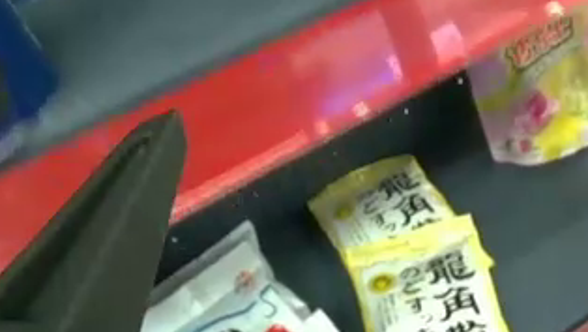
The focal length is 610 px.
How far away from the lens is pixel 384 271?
1.999ft

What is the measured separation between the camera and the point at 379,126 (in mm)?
701

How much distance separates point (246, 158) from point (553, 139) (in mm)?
505

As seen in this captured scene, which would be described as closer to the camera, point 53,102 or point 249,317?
point 53,102

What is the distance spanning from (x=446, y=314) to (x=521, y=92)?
0.802 ft

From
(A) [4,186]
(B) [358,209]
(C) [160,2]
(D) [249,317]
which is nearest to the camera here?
(A) [4,186]

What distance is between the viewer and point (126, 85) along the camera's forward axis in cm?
23.2

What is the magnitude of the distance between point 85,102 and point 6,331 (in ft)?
0.525

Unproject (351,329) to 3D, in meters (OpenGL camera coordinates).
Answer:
(0.056, -0.157, -0.592)

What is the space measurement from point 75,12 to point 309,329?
1.251 feet

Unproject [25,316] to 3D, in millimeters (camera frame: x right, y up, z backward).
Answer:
(-35, -20, -87)

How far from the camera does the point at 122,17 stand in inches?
10.70

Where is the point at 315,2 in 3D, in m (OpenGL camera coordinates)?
(0.009, 0.062, -0.235)

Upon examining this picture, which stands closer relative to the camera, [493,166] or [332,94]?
[332,94]

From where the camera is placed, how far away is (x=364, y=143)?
0.704 meters

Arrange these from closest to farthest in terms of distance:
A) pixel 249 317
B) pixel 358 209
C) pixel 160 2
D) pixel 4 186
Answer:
pixel 4 186, pixel 160 2, pixel 249 317, pixel 358 209

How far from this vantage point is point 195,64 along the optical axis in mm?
229

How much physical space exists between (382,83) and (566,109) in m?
0.468

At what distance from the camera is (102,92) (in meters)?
0.233

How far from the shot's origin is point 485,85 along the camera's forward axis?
633 millimetres

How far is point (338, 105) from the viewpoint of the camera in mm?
242

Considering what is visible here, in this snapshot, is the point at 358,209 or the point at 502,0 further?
the point at 358,209
